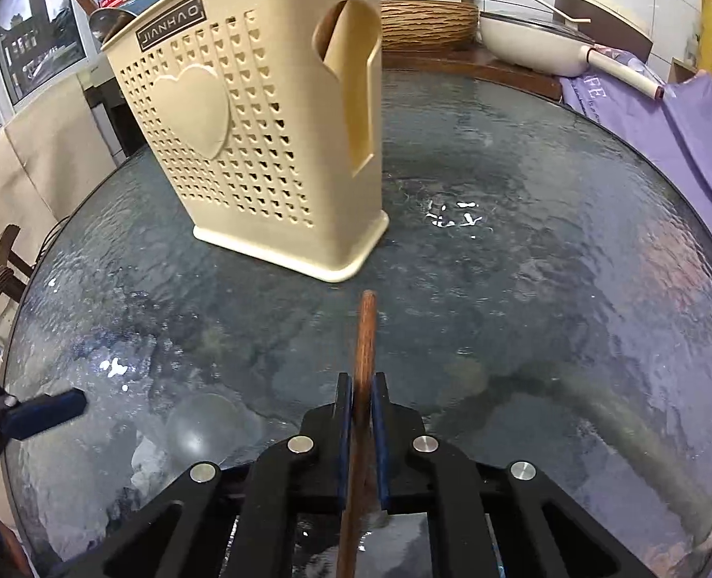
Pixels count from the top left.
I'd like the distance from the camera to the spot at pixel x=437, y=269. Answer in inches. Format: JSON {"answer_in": 6.7}
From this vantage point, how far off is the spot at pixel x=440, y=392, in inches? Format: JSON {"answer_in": 5.0}
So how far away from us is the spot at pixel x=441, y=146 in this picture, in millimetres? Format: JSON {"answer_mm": 262}
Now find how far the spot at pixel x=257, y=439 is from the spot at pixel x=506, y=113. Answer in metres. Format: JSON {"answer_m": 0.416}
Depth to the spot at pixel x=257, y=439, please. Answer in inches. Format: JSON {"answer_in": 4.8}
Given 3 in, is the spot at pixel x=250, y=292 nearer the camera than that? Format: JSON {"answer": false}
